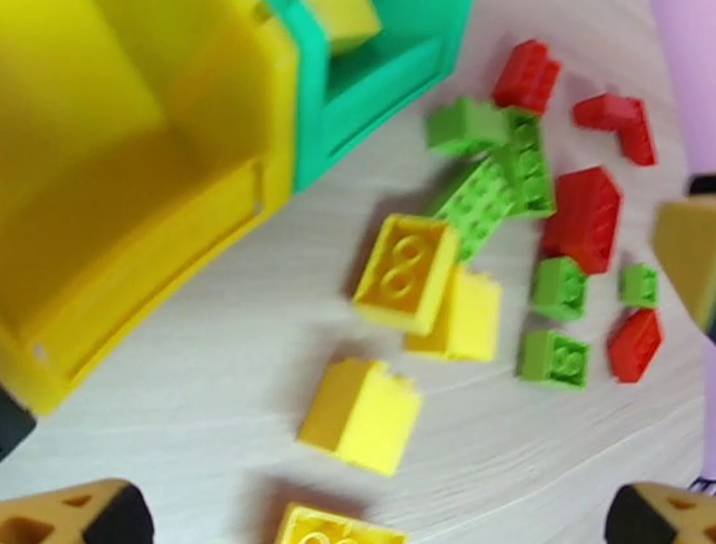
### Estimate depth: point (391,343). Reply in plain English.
I'd estimate 10.3 inches.

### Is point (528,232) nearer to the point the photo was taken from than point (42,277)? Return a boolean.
false

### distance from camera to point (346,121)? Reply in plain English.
The camera is 8.2 inches from point (346,121).

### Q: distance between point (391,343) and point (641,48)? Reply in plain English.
18.9 inches or so.

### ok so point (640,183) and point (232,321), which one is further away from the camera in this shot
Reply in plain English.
That's point (640,183).

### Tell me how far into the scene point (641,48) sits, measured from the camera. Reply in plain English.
I'd estimate 20.0 inches.

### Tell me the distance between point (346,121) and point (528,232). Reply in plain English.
Around 6.8 inches, point to point.

